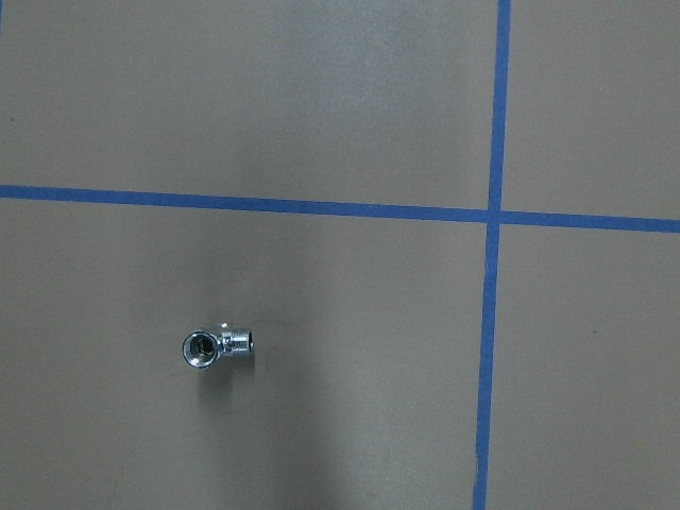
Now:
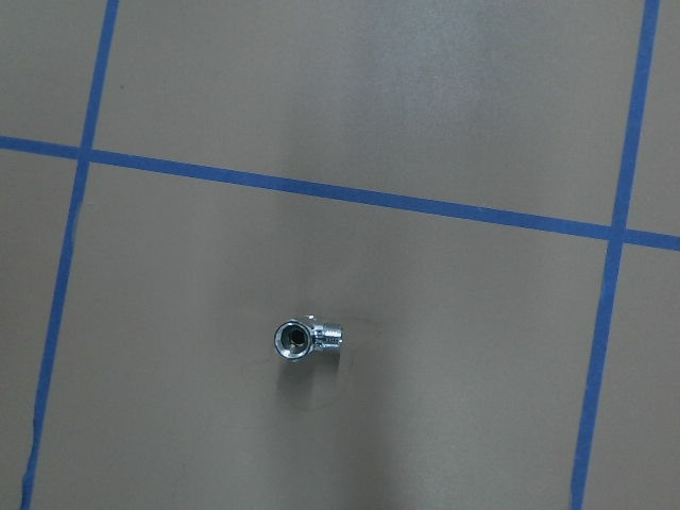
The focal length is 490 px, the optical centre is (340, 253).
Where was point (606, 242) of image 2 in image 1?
[485, 225]
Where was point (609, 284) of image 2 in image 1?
[492, 262]
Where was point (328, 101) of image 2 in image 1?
[219, 117]
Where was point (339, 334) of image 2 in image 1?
[247, 338]
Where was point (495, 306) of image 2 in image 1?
[393, 294]
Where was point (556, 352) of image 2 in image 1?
[451, 329]
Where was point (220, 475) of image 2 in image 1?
[152, 486]
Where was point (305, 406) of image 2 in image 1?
[227, 409]
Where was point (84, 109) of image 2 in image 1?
out of view
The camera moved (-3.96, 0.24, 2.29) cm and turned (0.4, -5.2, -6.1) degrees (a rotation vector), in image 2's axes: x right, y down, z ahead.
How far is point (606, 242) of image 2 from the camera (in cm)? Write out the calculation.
Same point in image 1: (485, 225)
Lens distortion: small
With the camera's turn undone = (485, 225) rotated by (-0.4, 5.2, 6.1) degrees = (537, 246)
Parallax in x = 537 − 606 = -69 px
Pixels from centre = 537 − 340 = 197 px
Depth = (focal length × move right − pixels from centre × move ahead) / parallax = (490 × (-3.96) − 197 × 2.29) / (-69) = (-1940.4 − 451.13) / (-69) = -2391.53 / (-69) = 34.7 cm
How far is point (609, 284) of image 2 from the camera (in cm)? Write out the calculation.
Same point in image 1: (492, 262)
Lens distortion: small
With the camera's turn undone = (492, 262) rotated by (-0.4, 5.2, 6.1) degrees = (540, 285)
Parallax in x = 540 − 609 = -69 px
Pixels from centre = 540 − 340 = 200 px
Depth = (focal length × move right − pixels from centre × move ahead) / parallax = (490 × (-3.96) − 200 × 2.29) / (-69) = (-1940.4 − 458) / (-69) = -2398.4 / (-69) = 34.8 cm
